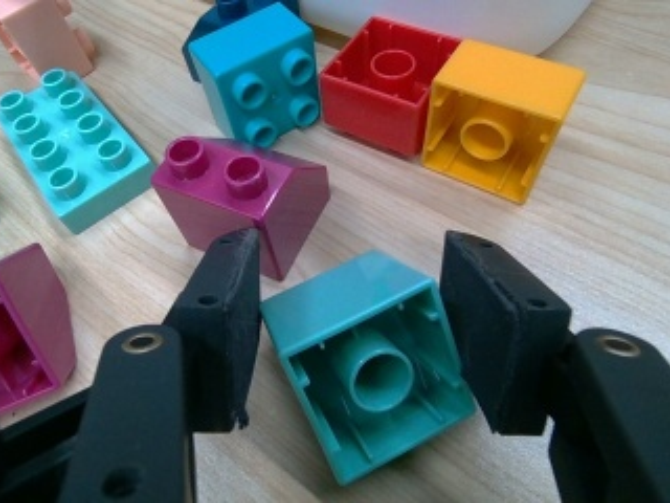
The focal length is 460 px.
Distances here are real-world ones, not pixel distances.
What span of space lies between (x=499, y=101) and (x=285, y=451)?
0.310 feet

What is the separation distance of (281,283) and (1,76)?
16.0 cm

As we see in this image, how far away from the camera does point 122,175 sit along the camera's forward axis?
13.4 cm

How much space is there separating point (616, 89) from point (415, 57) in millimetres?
69

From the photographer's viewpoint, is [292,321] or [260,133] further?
[260,133]

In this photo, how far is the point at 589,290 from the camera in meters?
0.116

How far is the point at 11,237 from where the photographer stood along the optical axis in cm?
13.7

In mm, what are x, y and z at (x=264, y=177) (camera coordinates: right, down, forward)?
(-16, -17, 101)

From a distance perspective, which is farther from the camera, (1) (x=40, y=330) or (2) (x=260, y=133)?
(2) (x=260, y=133)

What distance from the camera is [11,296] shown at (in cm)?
9.4

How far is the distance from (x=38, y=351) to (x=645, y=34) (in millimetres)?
213

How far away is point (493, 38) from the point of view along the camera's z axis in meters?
0.136

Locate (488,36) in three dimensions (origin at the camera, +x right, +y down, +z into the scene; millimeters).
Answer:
(45, -63, 135)

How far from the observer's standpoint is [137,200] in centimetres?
14.1

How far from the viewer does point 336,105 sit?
0.134 meters

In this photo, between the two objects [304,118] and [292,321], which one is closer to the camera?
[292,321]

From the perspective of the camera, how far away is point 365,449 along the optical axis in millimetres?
84

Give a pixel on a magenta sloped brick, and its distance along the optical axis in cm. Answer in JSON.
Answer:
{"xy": [243, 198], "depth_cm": 10.1}

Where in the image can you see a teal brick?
(363, 355)
